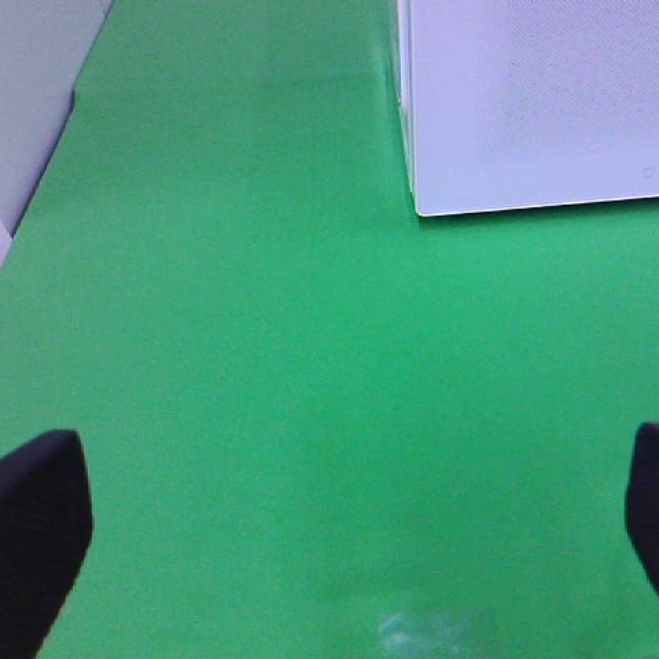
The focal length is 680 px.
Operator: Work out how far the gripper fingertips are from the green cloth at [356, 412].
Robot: about 32.4 cm
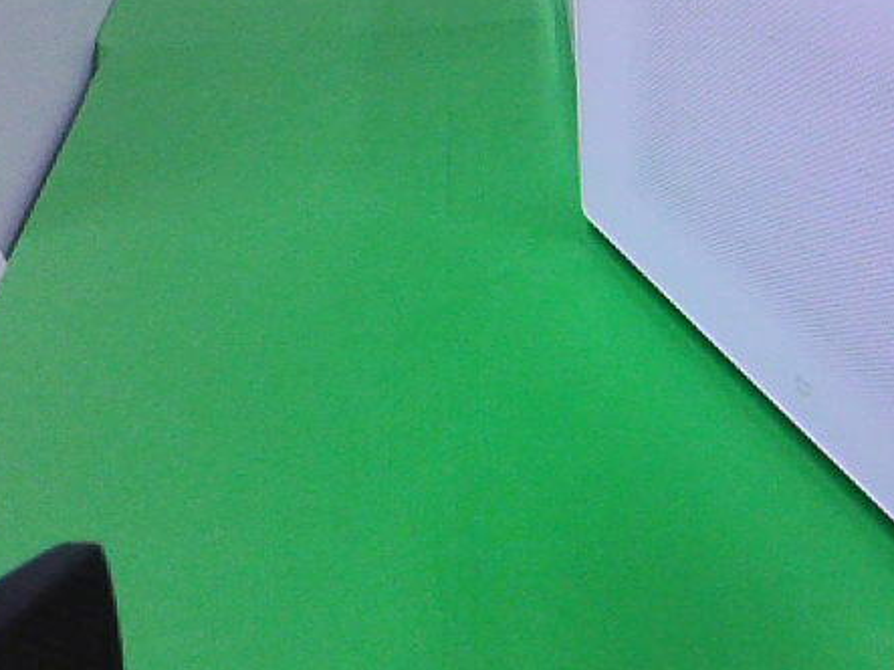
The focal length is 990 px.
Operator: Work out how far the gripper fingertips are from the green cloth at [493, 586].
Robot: about 30.5 cm
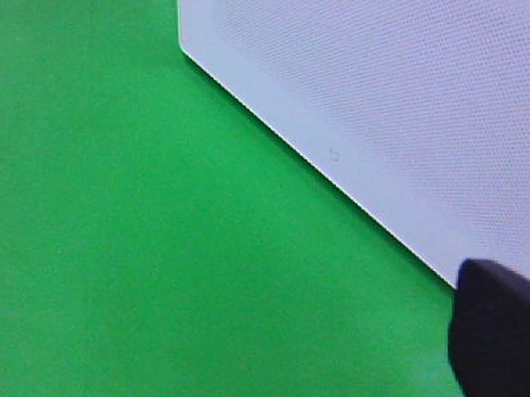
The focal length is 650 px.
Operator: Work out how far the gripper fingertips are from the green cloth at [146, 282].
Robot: about 30.7 cm
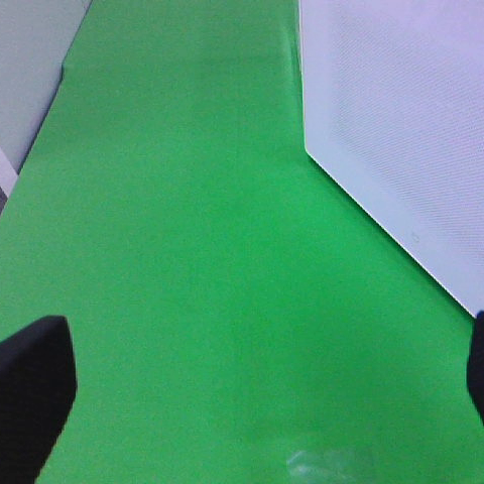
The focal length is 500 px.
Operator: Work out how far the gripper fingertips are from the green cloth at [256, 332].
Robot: about 30.9 cm
